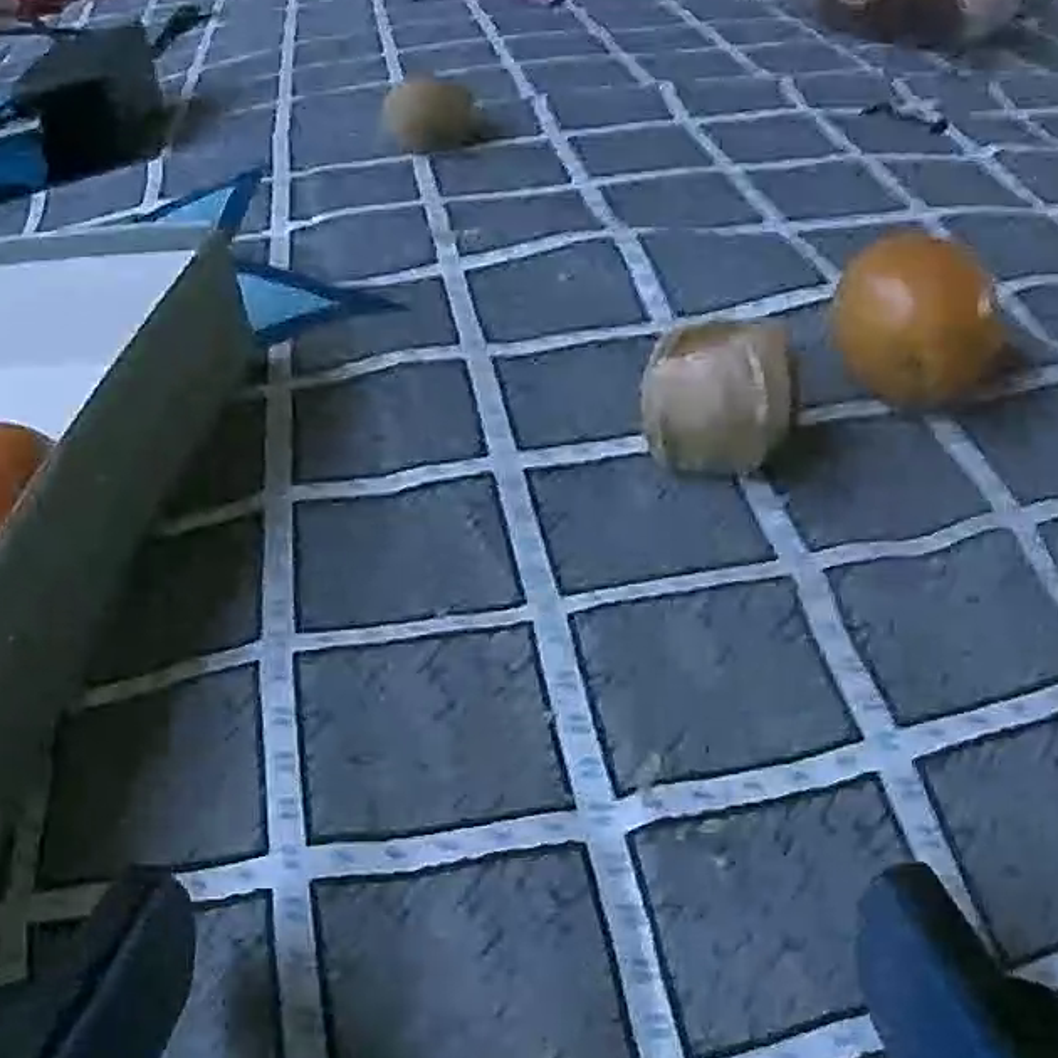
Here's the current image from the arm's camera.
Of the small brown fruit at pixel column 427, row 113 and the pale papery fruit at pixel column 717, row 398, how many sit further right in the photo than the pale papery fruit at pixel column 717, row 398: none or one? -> none
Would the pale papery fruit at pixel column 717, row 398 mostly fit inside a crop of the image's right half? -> yes
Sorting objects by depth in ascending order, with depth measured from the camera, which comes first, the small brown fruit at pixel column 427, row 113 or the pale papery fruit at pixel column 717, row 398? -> the pale papery fruit
